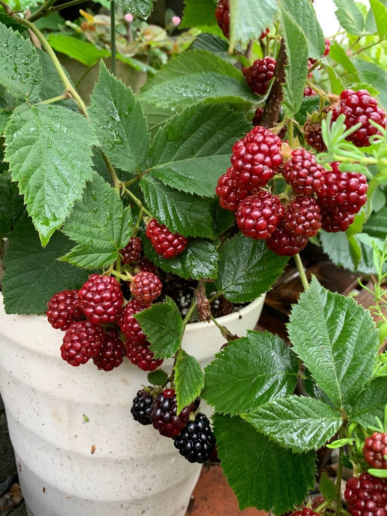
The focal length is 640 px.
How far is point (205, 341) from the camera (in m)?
0.346
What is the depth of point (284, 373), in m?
0.317
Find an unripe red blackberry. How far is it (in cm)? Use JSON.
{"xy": [256, 158], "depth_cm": 27.3}
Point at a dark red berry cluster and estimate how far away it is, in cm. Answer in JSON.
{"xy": [304, 201], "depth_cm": 28.0}
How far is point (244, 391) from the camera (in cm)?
31.1
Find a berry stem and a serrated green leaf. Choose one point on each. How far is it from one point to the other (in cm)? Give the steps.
Berry stem: at (301, 271), depth ≈ 33.5 cm
Serrated green leaf: at (48, 161), depth ≈ 29.9 cm
Gap across the image ≈ 13.4 cm
Depth gap = 33.5 − 29.9 = 3.6 cm
Total distance = √(gap across the image² + depth gap²) = √(13.4² + 3.6²) = 13.9 cm
